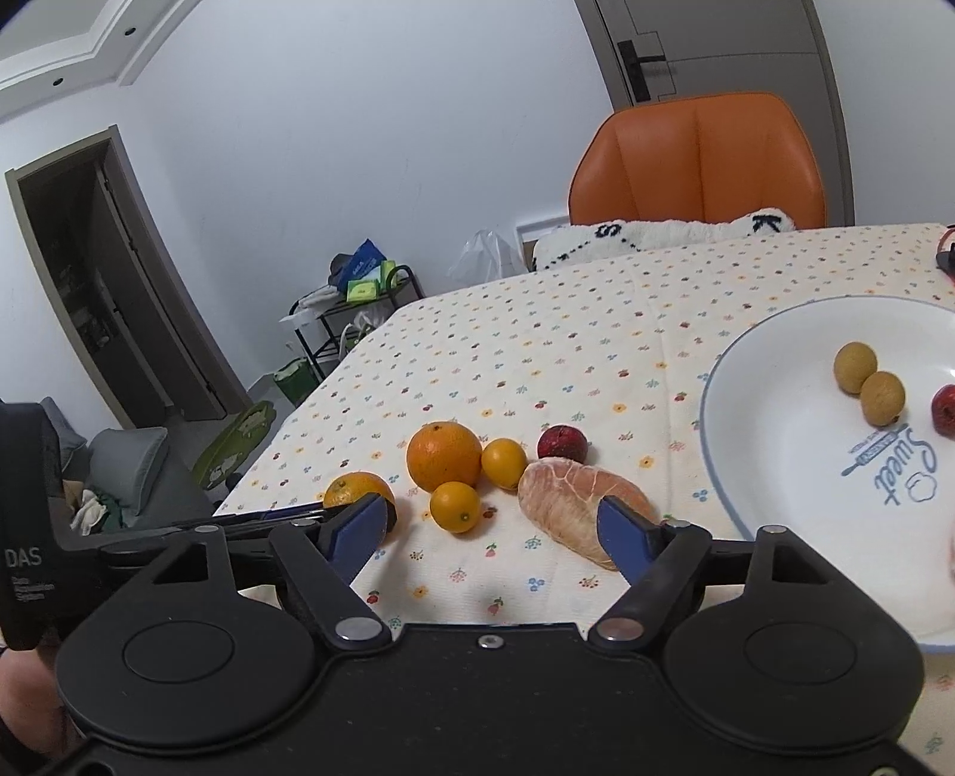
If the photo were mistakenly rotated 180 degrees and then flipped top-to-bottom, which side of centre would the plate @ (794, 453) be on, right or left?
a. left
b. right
a
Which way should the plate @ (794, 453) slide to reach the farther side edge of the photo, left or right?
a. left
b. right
a
